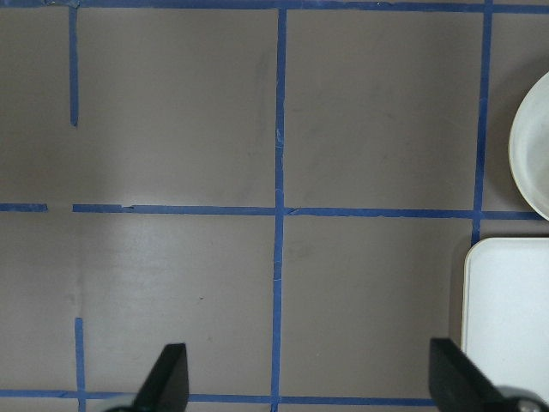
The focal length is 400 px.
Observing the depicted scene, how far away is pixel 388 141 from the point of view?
0.47 meters

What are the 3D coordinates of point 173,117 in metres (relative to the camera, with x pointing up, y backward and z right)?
(0.105, -0.470, -0.121)

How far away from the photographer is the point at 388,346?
1.624 ft

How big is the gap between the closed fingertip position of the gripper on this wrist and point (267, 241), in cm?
32.5

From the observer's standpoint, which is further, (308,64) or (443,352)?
(308,64)

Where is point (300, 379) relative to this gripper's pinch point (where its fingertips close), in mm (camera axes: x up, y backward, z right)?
(-160, -340, 19)

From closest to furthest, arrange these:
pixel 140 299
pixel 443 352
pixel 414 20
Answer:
pixel 443 352
pixel 414 20
pixel 140 299

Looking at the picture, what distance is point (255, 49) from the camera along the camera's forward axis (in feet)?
1.51

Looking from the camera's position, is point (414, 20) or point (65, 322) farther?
point (65, 322)

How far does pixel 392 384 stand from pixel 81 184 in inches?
17.90

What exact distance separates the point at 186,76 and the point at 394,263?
0.33 metres

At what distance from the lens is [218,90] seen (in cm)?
46.6

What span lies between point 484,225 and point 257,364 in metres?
0.33

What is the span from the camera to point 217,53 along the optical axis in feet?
1.52

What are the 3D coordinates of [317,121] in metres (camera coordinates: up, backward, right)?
(0.099, -0.469, 0.049)

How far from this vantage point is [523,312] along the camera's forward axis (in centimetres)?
48.7

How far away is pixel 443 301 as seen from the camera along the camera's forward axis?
1.603ft

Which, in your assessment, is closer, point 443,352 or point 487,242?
point 443,352

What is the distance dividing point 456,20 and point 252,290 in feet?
1.30

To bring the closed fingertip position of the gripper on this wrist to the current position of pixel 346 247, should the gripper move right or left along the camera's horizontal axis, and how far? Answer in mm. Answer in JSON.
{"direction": "right", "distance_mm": 74}

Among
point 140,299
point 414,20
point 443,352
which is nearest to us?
point 443,352

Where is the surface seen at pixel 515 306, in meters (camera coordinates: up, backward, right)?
(-0.123, -0.486, 0.292)

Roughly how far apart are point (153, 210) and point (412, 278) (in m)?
0.33

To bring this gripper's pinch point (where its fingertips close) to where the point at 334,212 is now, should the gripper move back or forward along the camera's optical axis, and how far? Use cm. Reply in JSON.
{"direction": "forward", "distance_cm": 31.9}

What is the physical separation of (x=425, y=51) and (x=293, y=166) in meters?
0.20

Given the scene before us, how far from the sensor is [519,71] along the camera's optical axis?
1.514 ft

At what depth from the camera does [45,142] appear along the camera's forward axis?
1.551 feet
